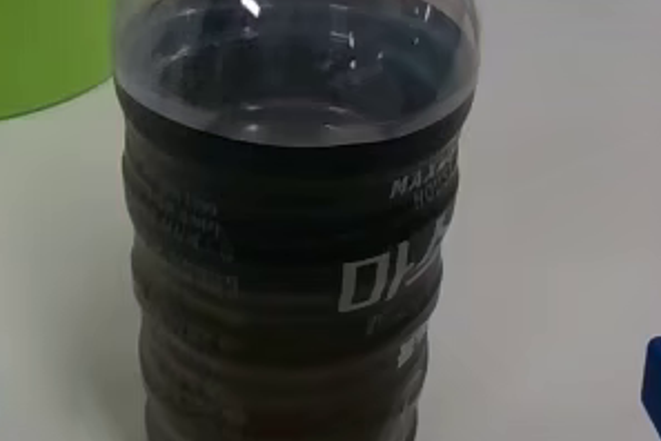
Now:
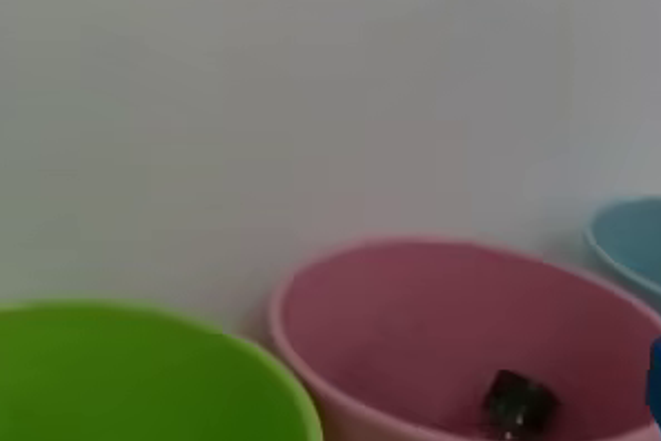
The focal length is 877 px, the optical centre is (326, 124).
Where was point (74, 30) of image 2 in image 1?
out of view
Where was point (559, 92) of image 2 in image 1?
out of view
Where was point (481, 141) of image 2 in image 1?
out of view
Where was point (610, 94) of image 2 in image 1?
out of view
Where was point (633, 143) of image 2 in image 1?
out of view
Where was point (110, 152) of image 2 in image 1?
out of view
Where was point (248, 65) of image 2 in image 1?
out of view
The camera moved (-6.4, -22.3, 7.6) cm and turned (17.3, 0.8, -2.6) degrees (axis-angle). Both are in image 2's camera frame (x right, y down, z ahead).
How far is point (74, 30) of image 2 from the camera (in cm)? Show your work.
In image 1: out of view, so can't triangulate
Depth ≈ 32.4 cm
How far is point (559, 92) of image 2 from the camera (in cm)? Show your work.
In image 1: out of view, so can't triangulate
Depth ≈ 46.4 cm
